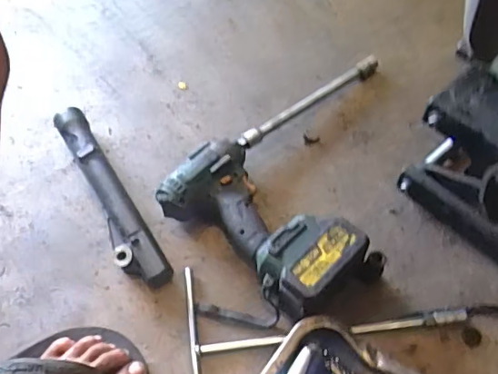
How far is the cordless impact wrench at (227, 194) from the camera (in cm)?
64.1
